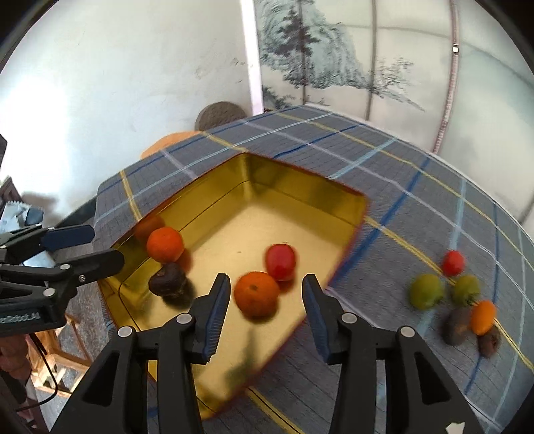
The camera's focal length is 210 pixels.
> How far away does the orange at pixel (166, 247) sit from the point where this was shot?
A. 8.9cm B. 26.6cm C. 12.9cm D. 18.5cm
D
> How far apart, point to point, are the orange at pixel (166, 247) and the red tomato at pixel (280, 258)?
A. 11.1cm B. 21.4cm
A
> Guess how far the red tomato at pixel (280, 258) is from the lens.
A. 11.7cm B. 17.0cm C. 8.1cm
B
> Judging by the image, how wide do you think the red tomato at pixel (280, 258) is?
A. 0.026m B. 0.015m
A
